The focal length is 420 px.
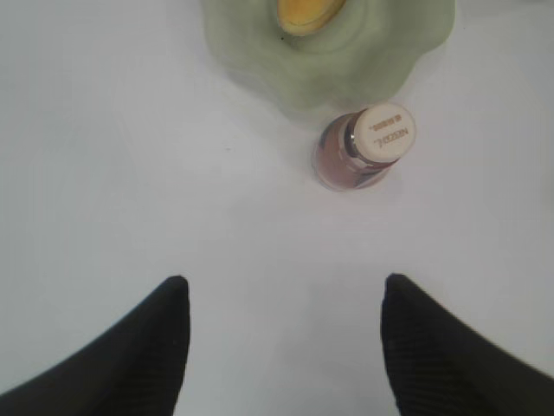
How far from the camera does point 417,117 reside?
0.394 meters

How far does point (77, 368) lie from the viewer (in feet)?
0.246

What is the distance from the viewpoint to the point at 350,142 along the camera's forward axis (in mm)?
250

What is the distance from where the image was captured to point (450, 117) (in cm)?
39.3

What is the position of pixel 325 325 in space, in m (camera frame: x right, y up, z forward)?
(0.043, -0.120, 0.389)

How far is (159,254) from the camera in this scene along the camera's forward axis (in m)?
0.391

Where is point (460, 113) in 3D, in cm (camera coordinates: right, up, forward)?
(16.8, 7.4, 39.3)

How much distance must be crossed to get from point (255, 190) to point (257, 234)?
4.1 cm

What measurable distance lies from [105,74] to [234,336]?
267mm

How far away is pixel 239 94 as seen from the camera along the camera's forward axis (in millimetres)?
394

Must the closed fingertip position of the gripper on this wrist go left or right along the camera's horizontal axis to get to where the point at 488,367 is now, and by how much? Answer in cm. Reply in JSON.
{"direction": "right", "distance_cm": 3.4}

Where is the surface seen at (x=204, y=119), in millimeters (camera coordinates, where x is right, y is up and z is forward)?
(-67, 69, 394)

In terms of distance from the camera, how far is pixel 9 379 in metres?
0.387

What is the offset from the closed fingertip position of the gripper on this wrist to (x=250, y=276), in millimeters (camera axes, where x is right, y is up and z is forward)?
(-27, -44, 270)

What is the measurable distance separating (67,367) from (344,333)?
1.122ft

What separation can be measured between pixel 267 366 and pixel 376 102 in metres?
0.251

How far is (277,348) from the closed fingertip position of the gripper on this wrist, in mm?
289

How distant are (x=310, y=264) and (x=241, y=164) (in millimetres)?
112

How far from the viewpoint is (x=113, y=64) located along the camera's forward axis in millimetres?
395

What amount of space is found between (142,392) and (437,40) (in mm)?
343

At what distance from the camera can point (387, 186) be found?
1.286ft

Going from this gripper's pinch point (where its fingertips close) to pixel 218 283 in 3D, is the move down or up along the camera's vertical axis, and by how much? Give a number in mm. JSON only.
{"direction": "down", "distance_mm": 50}
